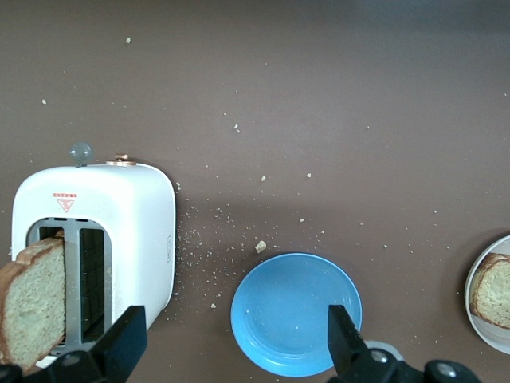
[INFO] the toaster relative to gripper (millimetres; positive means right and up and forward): [-136, +36, +148]
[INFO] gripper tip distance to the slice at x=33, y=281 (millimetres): 222
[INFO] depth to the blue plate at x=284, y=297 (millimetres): 478
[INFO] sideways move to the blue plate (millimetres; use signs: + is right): +51
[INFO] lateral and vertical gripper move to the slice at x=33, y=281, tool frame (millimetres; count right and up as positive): [-192, -25]
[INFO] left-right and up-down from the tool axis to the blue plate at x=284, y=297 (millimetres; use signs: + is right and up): [+51, -123]
